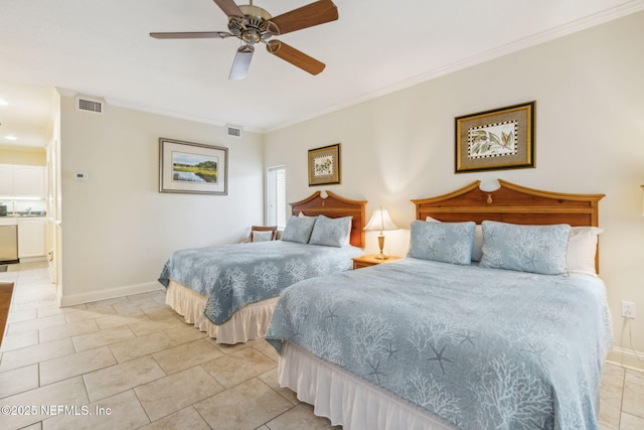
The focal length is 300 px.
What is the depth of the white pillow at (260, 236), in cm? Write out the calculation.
Edge pixels: (251, 236), (272, 236)
Real size ≈ 34.6 cm
Size in pixels = 272 - 251 = 21 px
Depth = focal length * real size / size in pixels = 300 * 34.6 / 21 = 494.3 cm
